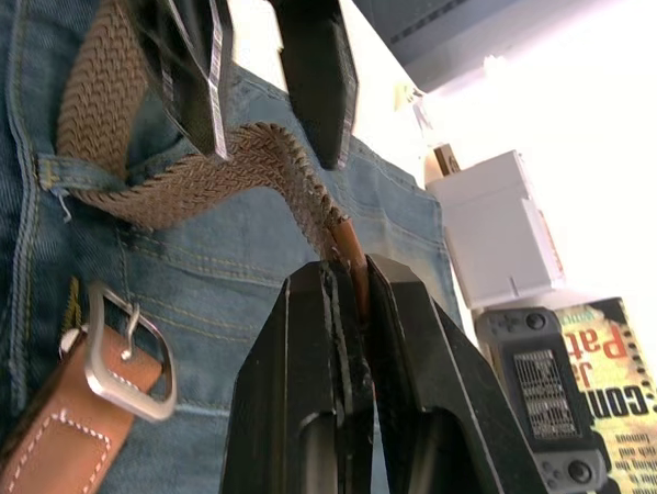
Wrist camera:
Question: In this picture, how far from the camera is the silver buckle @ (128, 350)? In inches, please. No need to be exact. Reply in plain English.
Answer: The camera's distance to the silver buckle @ (128, 350) comes out to 6 inches.

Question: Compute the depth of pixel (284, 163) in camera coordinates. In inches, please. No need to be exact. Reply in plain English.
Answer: Pixel (284, 163) appears at a camera distance of 5 inches.

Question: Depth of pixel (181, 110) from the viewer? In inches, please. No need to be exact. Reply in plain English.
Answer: Pixel (181, 110) has a depth from the camera of 4 inches.

